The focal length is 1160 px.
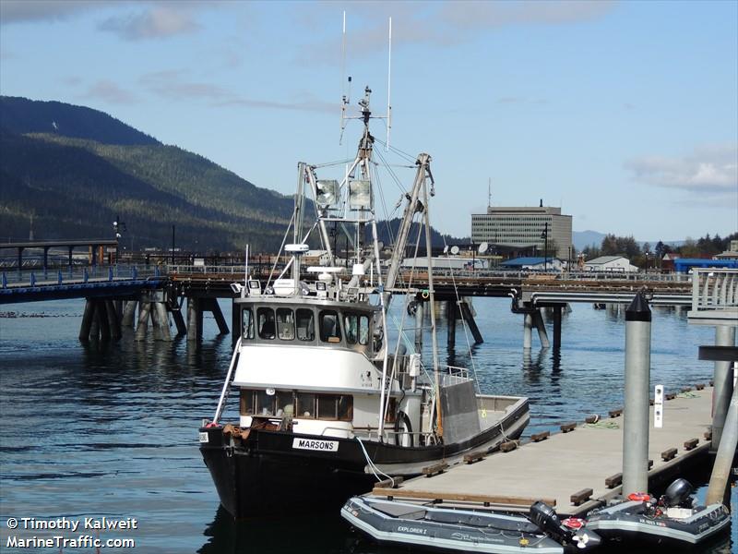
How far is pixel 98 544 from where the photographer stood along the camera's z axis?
29031mm

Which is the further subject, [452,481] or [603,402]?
[603,402]

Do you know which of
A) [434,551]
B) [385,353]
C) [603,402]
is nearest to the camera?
[434,551]

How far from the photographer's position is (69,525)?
102ft

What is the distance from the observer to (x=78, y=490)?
3538 cm

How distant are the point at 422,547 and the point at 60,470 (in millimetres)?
15838

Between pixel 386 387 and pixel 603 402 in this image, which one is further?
pixel 603 402

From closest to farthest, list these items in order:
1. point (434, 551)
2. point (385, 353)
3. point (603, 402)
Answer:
1. point (434, 551)
2. point (385, 353)
3. point (603, 402)

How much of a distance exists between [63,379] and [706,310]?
44434 mm

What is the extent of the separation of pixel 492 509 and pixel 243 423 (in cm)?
825

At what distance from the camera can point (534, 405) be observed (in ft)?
190

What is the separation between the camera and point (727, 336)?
35531 mm

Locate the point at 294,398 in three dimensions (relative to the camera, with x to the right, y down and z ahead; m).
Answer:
(-2.11, 3.44, 32.78)

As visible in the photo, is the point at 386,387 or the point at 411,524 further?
the point at 386,387

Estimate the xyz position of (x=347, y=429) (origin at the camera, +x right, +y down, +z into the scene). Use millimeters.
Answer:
(-614, 4321, 32719)

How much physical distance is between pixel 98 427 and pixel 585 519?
85.0 feet

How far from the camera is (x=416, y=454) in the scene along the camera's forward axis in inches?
1332

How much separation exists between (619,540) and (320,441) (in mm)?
8327

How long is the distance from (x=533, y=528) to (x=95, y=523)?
12.2 meters

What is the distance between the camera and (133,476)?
124ft

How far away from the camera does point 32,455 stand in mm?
41156

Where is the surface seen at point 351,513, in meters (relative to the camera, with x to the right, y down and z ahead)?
(-0.45, 5.98, 29.23)

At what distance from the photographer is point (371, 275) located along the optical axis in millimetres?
35812
